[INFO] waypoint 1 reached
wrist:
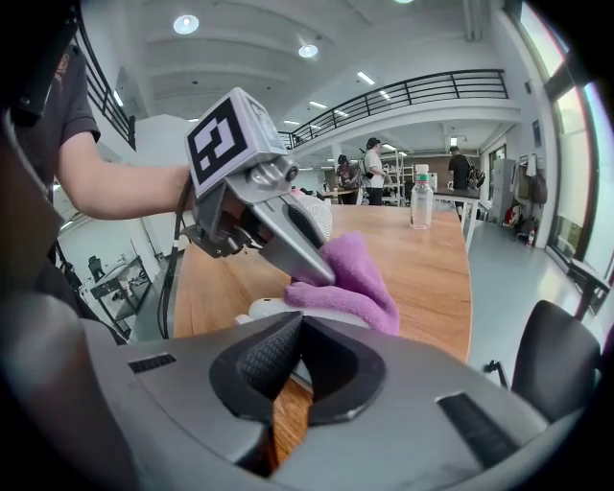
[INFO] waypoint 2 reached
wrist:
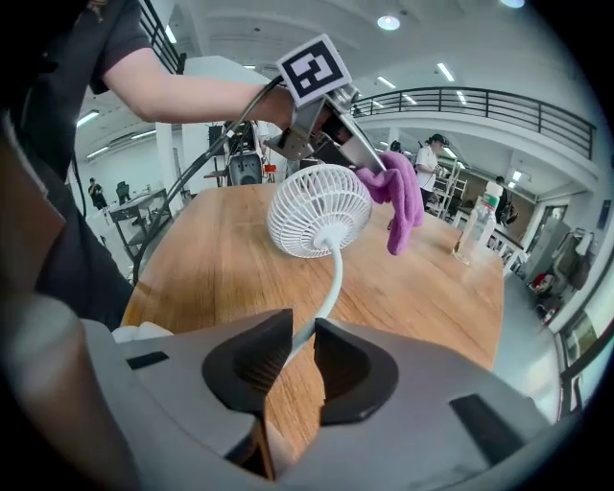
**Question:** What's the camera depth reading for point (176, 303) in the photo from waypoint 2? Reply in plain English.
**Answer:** From where the picture was taken, point (176, 303) in the photo from waypoint 2 is about 142 mm away.

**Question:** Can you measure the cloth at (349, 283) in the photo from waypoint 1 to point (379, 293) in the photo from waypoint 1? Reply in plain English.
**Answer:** Taking depth into account, the cloth at (349, 283) in the photo from waypoint 1 and point (379, 293) in the photo from waypoint 1 are 30 mm apart.

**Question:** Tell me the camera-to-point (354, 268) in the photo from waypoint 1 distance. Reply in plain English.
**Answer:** Looking through the camera, point (354, 268) in the photo from waypoint 1 is about 128 mm away.

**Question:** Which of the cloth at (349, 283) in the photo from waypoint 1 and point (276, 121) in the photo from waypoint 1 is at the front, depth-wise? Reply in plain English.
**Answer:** Of the cloth at (349, 283) in the photo from waypoint 1 and point (276, 121) in the photo from waypoint 1, the one in front from the camera's view is the cloth at (349, 283) in the photo from waypoint 1.

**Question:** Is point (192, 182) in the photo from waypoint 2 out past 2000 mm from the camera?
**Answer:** Yes

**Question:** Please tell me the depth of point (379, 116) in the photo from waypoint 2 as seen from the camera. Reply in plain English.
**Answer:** Looking through the camera, point (379, 116) in the photo from waypoint 2 is about 3061 mm away.

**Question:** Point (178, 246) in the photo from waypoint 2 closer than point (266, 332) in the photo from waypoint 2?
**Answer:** No

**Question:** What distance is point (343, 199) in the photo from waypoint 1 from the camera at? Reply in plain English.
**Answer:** From the lens, point (343, 199) in the photo from waypoint 1 is about 2827 mm away.

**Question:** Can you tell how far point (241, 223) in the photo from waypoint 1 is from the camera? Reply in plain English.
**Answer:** Point (241, 223) in the photo from waypoint 1 has a depth from the camera of 128 mm.

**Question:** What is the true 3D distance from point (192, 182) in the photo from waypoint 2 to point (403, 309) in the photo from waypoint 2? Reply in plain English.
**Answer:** The estimated distance from point (403, 309) in the photo from waypoint 2 to point (192, 182) in the photo from waypoint 2 is 4136 mm.

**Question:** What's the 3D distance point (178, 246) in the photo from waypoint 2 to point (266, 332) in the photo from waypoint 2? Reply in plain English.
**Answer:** Between point (178, 246) in the photo from waypoint 2 and point (266, 332) in the photo from waypoint 2, the distance is 284 mm.

